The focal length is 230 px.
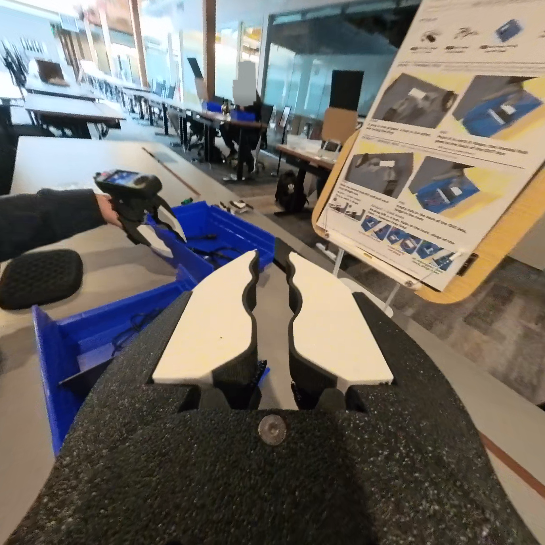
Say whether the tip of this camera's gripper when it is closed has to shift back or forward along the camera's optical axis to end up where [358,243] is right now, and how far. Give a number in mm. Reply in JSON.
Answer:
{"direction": "forward", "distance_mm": 335}

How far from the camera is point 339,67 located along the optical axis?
387.8 cm

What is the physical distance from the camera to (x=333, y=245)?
233.6cm

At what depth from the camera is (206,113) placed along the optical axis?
3.164 m

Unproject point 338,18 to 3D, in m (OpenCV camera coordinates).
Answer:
(1.060, -4.060, 3.656)

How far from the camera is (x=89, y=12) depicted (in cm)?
471.7

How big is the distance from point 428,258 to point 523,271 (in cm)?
337.8

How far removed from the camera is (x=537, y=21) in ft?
1.006

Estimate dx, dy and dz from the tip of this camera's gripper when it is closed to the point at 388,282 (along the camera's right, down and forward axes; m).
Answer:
(0.995, 0.099, 1.815)

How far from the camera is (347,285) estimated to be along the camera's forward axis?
64.4 cm

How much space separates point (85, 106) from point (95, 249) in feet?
9.835

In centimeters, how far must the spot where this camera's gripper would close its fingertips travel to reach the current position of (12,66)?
548.5

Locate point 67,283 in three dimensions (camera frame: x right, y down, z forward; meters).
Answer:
(-0.425, 0.023, 0.475)

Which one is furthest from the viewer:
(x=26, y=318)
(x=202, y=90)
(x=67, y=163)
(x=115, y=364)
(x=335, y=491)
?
(x=202, y=90)

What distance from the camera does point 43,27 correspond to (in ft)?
14.414

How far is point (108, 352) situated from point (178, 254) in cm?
23.7

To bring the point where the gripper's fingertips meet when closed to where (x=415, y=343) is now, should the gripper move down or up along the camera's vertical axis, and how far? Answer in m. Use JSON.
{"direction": "down", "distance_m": 0.033}

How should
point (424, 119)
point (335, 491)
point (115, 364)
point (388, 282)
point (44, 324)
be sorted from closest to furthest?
point (335, 491) → point (115, 364) → point (44, 324) → point (424, 119) → point (388, 282)

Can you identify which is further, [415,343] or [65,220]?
[65,220]

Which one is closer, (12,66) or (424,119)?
(424,119)

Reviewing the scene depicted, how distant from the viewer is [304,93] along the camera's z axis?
14.897ft

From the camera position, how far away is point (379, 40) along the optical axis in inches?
131.17

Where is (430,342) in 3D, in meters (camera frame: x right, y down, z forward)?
(0.364, 0.161, 0.527)

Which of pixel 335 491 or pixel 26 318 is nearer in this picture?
pixel 335 491

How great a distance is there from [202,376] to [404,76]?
1.893ft

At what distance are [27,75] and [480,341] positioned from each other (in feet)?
20.880

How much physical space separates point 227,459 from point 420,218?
0.466 m
